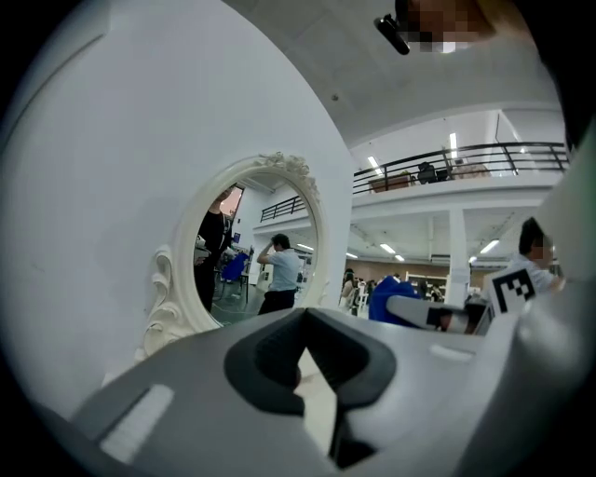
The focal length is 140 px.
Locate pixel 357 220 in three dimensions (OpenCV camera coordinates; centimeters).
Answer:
(121.8, -40.1, 296.6)

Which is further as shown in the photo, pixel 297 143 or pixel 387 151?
pixel 387 151

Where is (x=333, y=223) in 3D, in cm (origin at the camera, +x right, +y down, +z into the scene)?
(16.7, -8.1, 72.2)

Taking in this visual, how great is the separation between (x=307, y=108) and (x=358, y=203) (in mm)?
2504

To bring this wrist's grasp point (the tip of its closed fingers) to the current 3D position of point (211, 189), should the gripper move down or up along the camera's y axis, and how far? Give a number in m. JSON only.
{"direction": "up", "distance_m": 0.180}

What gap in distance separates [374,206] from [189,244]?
295.9 cm

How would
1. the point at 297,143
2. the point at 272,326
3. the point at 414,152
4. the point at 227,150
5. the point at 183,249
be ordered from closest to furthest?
the point at 272,326 < the point at 183,249 < the point at 227,150 < the point at 297,143 < the point at 414,152

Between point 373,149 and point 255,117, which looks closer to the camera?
point 255,117

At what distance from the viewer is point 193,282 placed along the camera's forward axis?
0.28m

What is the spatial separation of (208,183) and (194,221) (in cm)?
10.6

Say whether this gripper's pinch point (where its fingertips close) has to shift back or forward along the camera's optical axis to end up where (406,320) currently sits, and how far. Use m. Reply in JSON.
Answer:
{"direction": "forward", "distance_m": 0.024}

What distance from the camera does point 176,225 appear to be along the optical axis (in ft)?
0.91

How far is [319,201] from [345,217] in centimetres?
30.9

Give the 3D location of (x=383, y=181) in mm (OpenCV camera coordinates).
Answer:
(1826, -1290, 2775)

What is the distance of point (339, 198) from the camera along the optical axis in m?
0.78

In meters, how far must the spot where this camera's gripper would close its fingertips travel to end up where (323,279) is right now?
0.51

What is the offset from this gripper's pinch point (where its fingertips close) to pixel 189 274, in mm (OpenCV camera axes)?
(-275, 32, 166)

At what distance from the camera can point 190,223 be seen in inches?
11.13

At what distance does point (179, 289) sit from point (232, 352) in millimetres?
336

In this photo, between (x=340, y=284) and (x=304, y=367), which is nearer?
(x=304, y=367)

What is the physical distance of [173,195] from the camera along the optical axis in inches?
10.69

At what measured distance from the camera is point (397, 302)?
0.15m

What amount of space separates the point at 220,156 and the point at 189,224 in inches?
8.81

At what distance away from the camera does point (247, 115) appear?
397mm

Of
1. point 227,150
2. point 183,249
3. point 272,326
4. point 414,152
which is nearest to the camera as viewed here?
point 272,326

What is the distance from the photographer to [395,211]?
228.1cm

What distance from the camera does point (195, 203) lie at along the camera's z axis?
290 mm
